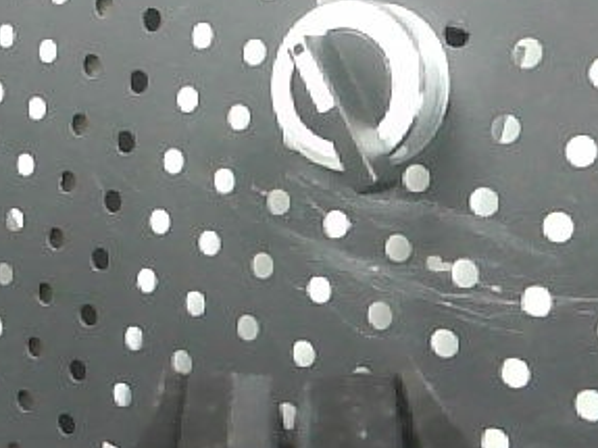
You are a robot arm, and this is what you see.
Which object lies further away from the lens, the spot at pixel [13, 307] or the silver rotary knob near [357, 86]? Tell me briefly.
The spot at pixel [13, 307], I'd say.

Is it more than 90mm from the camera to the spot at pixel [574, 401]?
Yes

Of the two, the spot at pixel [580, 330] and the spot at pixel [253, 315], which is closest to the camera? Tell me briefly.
Should be the spot at pixel [580, 330].

